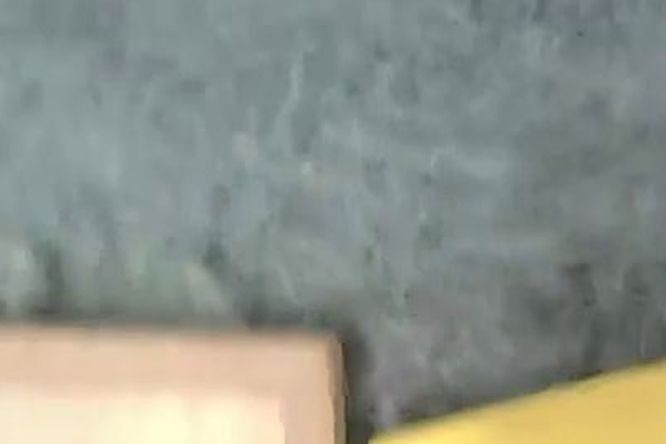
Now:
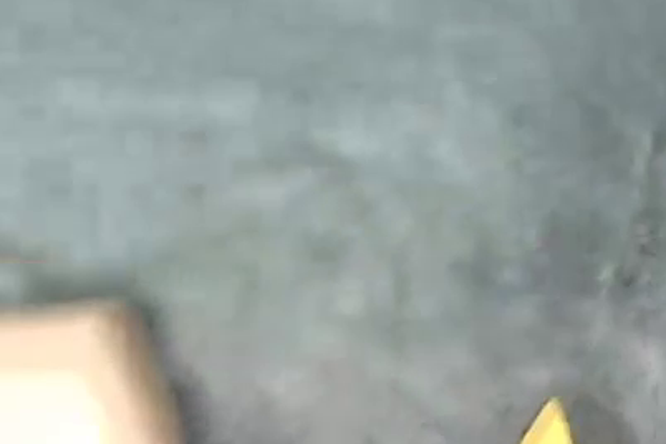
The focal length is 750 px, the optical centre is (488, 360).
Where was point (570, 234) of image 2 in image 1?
out of view
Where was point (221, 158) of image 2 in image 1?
[453, 210]
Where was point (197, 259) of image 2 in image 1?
[406, 301]
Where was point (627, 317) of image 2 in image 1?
out of view
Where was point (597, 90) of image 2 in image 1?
out of view
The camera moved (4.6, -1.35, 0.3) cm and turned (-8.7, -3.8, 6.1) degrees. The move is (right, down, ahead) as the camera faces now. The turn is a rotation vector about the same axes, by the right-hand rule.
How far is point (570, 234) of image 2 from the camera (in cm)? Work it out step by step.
Match in image 1: out of view, so can't triangulate
Estimated depth ≈ 13.8 cm
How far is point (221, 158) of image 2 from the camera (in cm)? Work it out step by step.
Match in image 1: (453, 210)
Lens distortion: small
Corrected for the turn = (453, 210) rotated by (8.7, 3.8, -6.1) degrees = (480, 90)
Parallax in x = 480 - 221 = 259 px
Pixels from centre = 480 - 488 = -8 px
Depth = (focal length * move right - pixels from centre * move ahead) / parallax = (750 * 4.6 - (-8) * 0.3) / 259 = (3450 - (-2.4)) / 259 = 3452.4 / 259 = 13.3 cm
